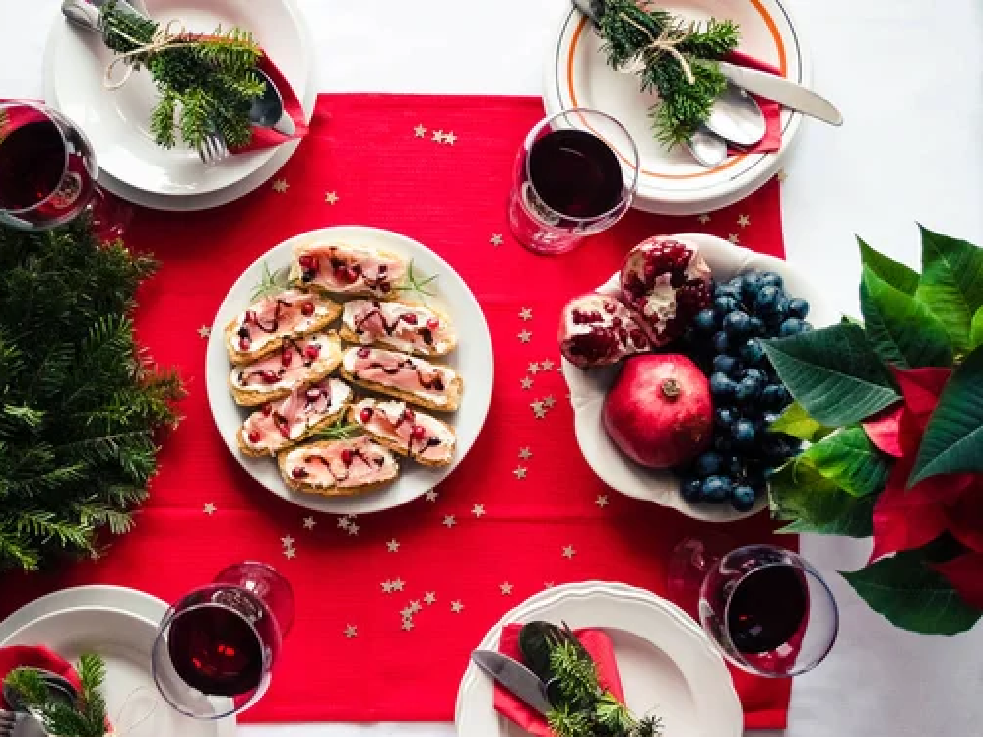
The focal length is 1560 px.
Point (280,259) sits 1.4m from the camera.
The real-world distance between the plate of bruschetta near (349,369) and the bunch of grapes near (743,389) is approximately 0.3m.
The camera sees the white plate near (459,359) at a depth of 1.4m.
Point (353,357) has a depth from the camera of 1.4m.
